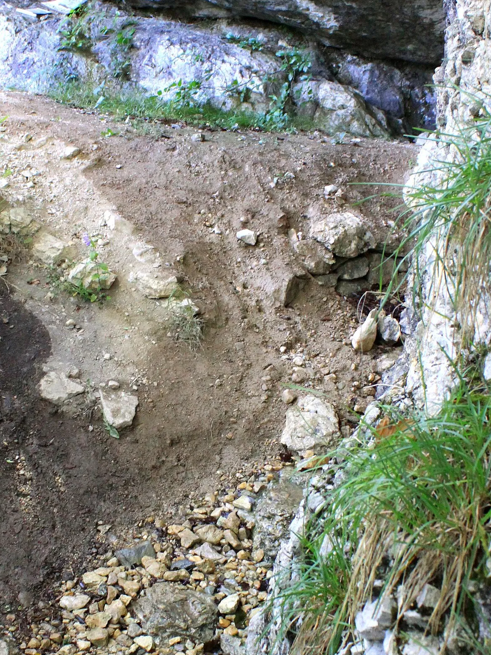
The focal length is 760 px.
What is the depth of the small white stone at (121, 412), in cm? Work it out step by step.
Edge pixels: (119, 389), (119, 430)
Actual span ≈ 25.2 cm
Span in pixels = 430 - 389 = 41 px
Distance = focal length * actual span / span in pixels = 760 * 25.2 / 41 = 467.1 cm
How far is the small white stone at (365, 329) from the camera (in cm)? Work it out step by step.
Edge pixels: (377, 311), (354, 349)
Actual span ≈ 31.3 cm
Span in pixels = sqrt((377 - 354)^2 + (349 - 311)^2) = 44 px
Distance = focal length * actual span / span in pixels = 760 * 31.3 / 44 = 540.6 cm
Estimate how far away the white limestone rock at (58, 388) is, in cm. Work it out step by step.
Edge pixels: (48, 372), (82, 394)
Actual span ≈ 24.7 cm
Span in pixels = sqrt((82 - 48)^2 + (394 - 372)^2) = 40 px
Distance = focal length * actual span / span in pixels = 760 * 24.7 / 40 = 469.3 cm
